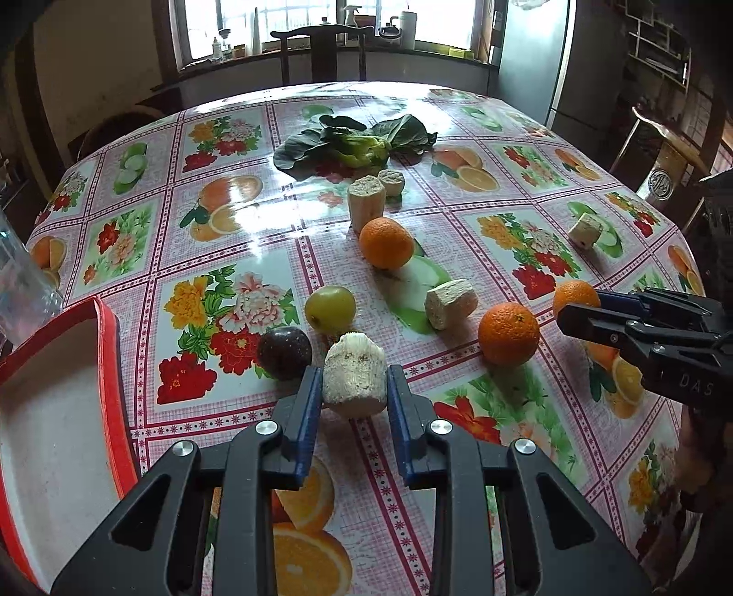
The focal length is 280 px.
Q1. What's the distance to the spot at pixel (449,429) from the camera position?
Options: 16.3 cm | 7.6 cm | 35.0 cm | 75.2 cm
A1. 7.6 cm

Q2. What's the distance to the spot at pixel (412,117) from the camera position?
Options: 27.3 cm | 14.3 cm
A2. 27.3 cm

Q3. What's the distance to the spot at pixel (361,251) from the camera position?
Options: 9.2 cm | 62.0 cm | 32.9 cm | 17.4 cm
A3. 17.4 cm

Q4. What's the distance to the spot at pixel (134,238) from the camera position?
Options: 20.4 cm | 9.5 cm
A4. 20.4 cm

Q5. What's the distance to the spot at pixel (406,438) from the camera position?
Options: 7.5 cm | 14.1 cm | 2.2 cm | 4.0 cm
A5. 7.5 cm

Q6. What's the distance to the spot at pixel (240,236) from the camera position?
Options: 20.1 cm | 10.2 cm | 5.2 cm
A6. 20.1 cm

Q7. What depth would a depth sensor at the camera report for the spot at pixel (232,369)?
Options: 71.3 cm | 41.5 cm | 14.1 cm | 24.2 cm
A7. 14.1 cm

